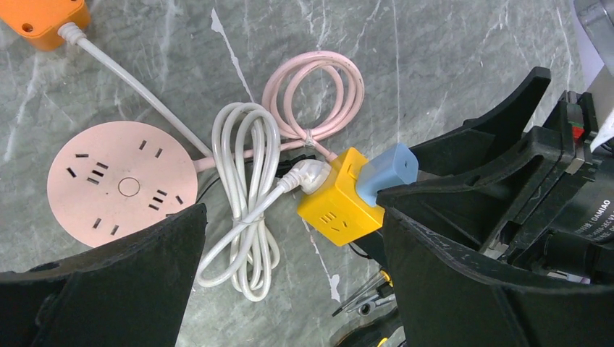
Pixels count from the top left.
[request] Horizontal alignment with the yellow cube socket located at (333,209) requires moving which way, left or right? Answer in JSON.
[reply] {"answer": "right"}
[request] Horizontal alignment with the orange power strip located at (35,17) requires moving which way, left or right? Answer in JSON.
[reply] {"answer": "left"}
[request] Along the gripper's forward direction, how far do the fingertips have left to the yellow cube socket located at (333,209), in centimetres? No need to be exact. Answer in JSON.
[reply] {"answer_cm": 7}
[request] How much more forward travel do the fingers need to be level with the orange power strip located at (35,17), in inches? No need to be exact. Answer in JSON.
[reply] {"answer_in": 5}
